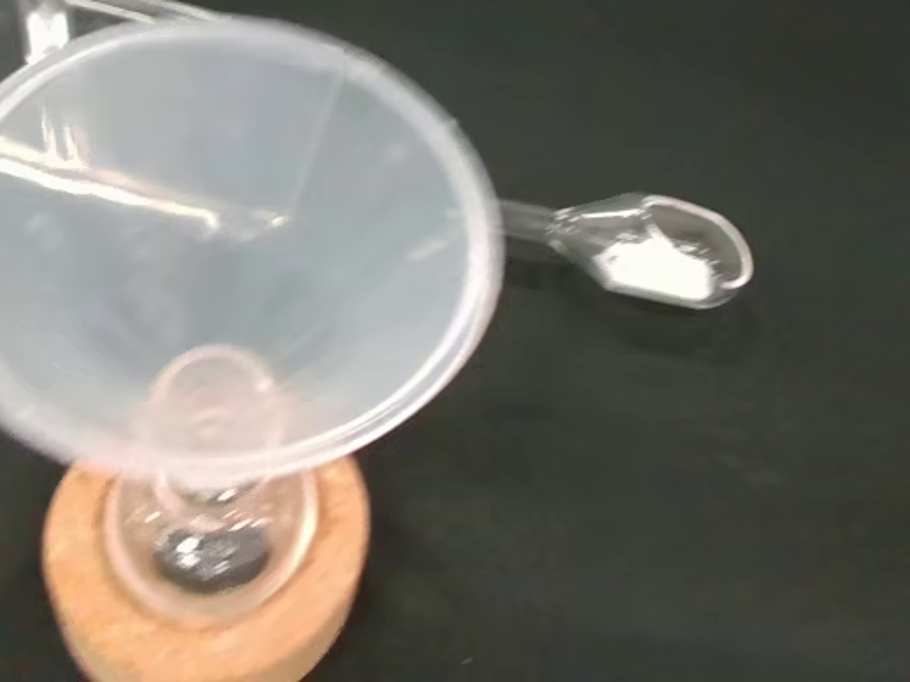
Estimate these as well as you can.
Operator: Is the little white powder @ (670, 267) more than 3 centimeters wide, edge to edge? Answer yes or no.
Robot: no
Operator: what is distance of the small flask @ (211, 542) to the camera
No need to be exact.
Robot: 26 centimeters
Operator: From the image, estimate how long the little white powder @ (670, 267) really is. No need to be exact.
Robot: 4 centimeters
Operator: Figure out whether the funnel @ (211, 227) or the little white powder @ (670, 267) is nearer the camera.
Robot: the funnel
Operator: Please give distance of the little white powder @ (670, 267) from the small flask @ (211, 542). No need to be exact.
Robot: 20 centimeters
